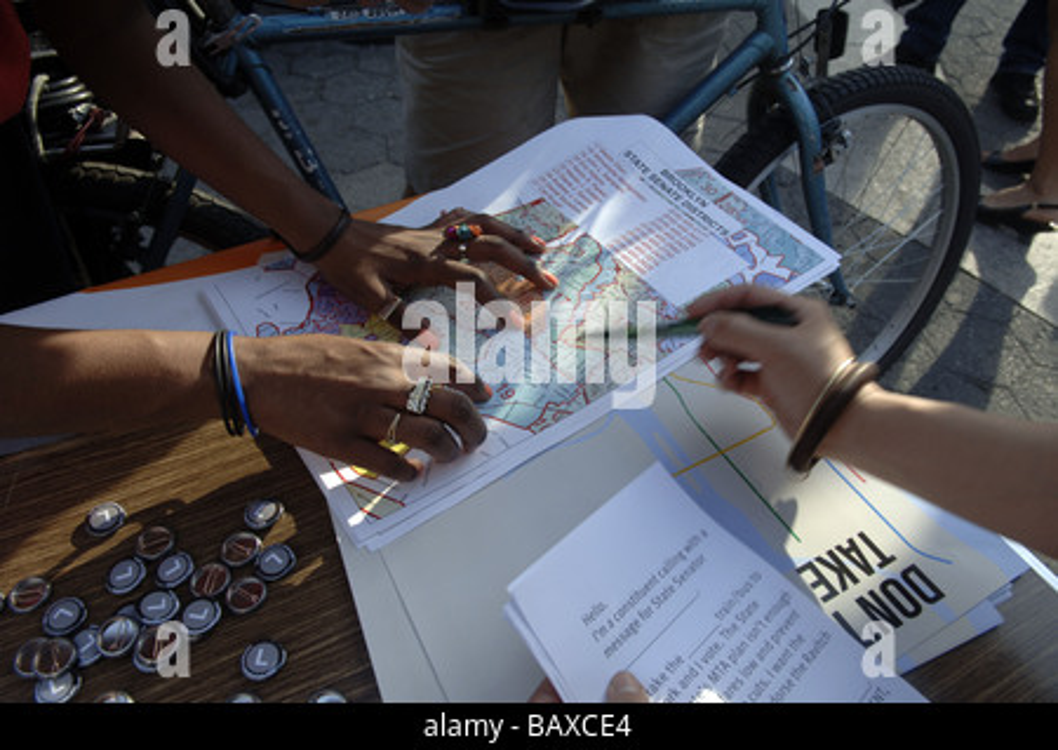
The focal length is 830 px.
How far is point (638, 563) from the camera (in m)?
0.443
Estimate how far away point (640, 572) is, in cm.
44.1
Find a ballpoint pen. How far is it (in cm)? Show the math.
Position in the image: (694, 323)
Opposite edges: (588, 335), (791, 313)
Apparent size = √((791 - 588)² + (335 - 313)²) = 204 px
Physical size ≈ 13.3 cm
Distance = focal length · physical size / apparent size = 830 · 13.3 / 204 = 54.1 cm
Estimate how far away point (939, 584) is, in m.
0.462
